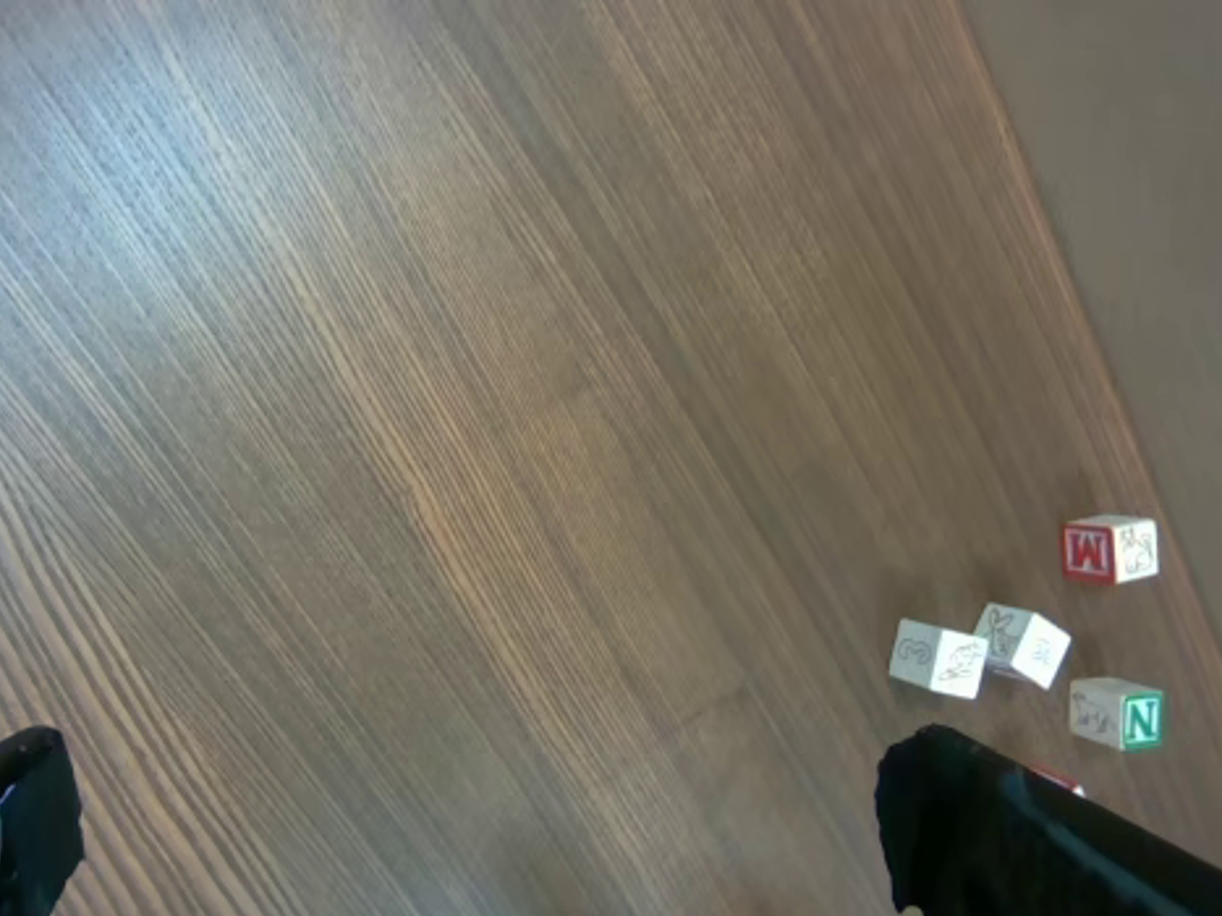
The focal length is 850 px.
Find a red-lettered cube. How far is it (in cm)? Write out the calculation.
Pixel: (1110, 545)
Endpoints: (1110, 516), (1110, 582)
Apparent span = 582 - 516 = 66 px
Real span ~ 3.4 cm
Distance from the camera = focal length * real span / apparent span = 850 * 3.4 / 66 = 43.8 cm
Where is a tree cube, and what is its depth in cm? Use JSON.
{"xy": [938, 663], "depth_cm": 40.8}
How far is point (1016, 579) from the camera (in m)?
0.460
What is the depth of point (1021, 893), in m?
0.076
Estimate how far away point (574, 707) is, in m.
0.384
